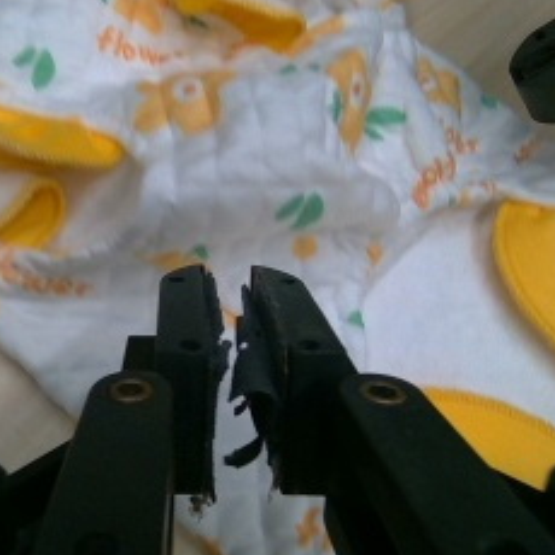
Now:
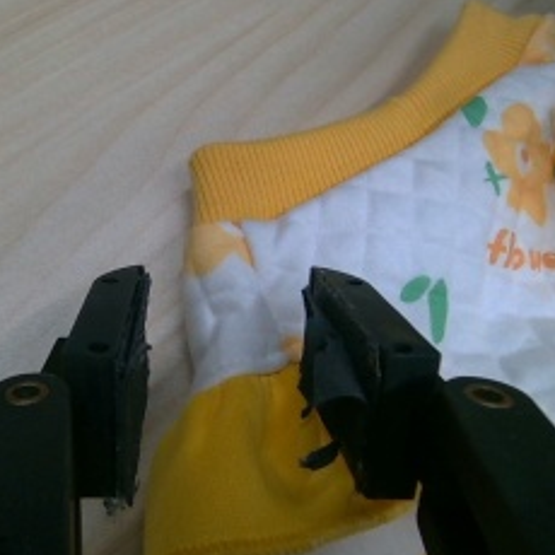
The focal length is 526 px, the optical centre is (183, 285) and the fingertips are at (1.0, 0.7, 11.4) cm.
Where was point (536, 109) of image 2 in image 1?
out of view
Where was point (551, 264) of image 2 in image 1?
[162, 60]
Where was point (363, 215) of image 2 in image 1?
out of view
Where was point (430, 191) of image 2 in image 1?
out of view
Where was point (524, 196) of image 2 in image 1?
[137, 12]
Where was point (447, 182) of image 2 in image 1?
out of view
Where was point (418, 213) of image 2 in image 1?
[34, 10]
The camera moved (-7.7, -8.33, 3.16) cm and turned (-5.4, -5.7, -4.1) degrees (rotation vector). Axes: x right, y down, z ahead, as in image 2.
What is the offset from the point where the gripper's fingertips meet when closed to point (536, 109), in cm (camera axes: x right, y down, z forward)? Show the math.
In image 1: out of view, so can't triangulate
Depth ~ 13.4 cm
Right of the camera = (x - centre x) * depth / focal length = (536 - 183) * 13.4 / 526 = 9.0 cm
Down from the camera = (y - centre y) * depth / focal length = (109 - 285) * 13.4 / 526 = -4.5 cm
From the fingertips = (right, down, depth) - fingertips = (9.0, -4.5, 13.4) - (1.0, 0.7, 11.4) = (8.0, -5.2, 2.0) cm
Between the fingers? no
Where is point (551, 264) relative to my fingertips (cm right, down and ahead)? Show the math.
In image 1: (162, 60)
Lens distortion: small
Without the rotation = (162, 60) rotated by (5.4, 5.7, 4.1) degrees = (233, -1)
Shift in x = 233 - 551 = -318 px
Pixels from centre = 233 - 183 = 50 px
Depth = (focal length * move right - pixels from centre * move ahead) / shift = (526 * (-7.7) - 50 * 3.16) / (-318) = (-4050.2 - 158) / (-318) = -4208.2 / (-318) = 13.2 cm
Right of the camera = (x - centre x) * depth / focal length = (551 - 183) * 13.2 / 526 = 9.2 cm
Down from the camera = (y - centre y) * depth / focal length = (264 - 285) * 13.2 / 526 = -0.5 cm
From the fingertips = (right, down, depth) - fingertips = (9.2, -0.5, 13.2) - (1.0, 0.7, 11.4) = (8.2, -1.2, 1.8) cm
Between the fingers? no
